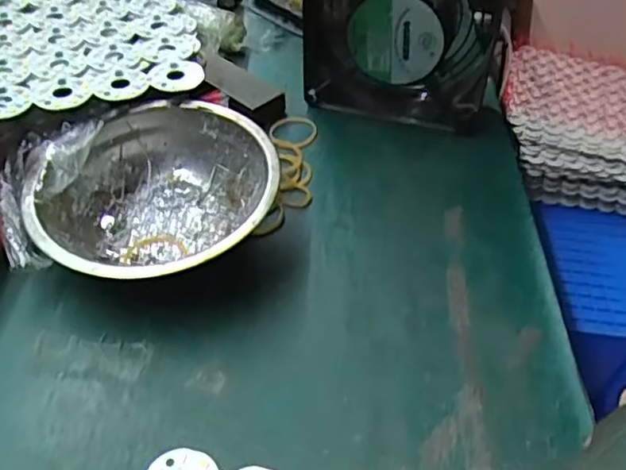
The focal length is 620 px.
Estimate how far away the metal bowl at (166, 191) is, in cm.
33.1
